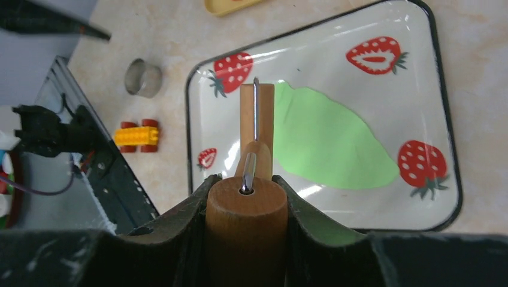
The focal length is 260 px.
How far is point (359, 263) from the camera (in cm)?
3.2
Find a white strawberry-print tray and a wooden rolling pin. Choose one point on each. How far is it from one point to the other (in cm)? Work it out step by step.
White strawberry-print tray: at (359, 60), depth ~ 32.1 cm
Wooden rolling pin: at (247, 200), depth ~ 9.5 cm
Gap in the image plane ~ 18.3 cm
Depth gap = 32.1 - 9.5 = 22.6 cm
Straight-line distance = sqrt(gap in the image plane**2 + depth gap**2) = sqrt(18.3**2 + 22.6**2) = 29.1 cm
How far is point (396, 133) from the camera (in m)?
0.294
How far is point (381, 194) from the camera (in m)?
0.297
